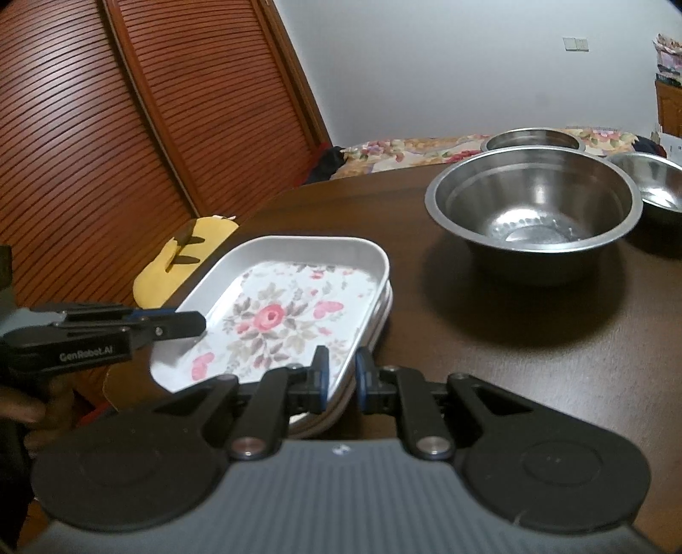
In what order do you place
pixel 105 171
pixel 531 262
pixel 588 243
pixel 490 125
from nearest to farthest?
pixel 588 243 < pixel 531 262 < pixel 105 171 < pixel 490 125

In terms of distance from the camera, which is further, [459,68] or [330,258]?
[459,68]

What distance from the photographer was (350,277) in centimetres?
20.8

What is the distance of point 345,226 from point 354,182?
0.474 ft

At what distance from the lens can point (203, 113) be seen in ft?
3.005

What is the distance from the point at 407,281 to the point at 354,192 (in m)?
0.247

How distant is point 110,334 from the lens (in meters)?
0.153

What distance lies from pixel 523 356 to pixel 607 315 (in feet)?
0.235

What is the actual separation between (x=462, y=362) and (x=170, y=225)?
3.192 ft

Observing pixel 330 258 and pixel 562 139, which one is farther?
pixel 562 139

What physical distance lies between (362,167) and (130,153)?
935 millimetres

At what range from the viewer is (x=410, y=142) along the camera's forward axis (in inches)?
57.01

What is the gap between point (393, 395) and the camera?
0.095 meters

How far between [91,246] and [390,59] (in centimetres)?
207.9

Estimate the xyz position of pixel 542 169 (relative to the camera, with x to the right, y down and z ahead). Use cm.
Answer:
(18.7, -10.6, 23.9)

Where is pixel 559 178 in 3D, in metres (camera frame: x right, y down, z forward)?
(0.197, -0.095, 0.228)

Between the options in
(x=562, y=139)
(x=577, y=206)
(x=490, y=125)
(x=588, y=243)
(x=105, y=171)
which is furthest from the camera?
(x=490, y=125)

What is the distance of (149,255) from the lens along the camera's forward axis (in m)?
0.834

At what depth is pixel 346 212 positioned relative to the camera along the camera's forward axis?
1.359 feet

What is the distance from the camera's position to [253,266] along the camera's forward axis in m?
0.241

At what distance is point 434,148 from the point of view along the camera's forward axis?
1.347 meters

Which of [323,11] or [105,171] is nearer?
[105,171]

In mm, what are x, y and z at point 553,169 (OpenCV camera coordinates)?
(194, -104, 231)
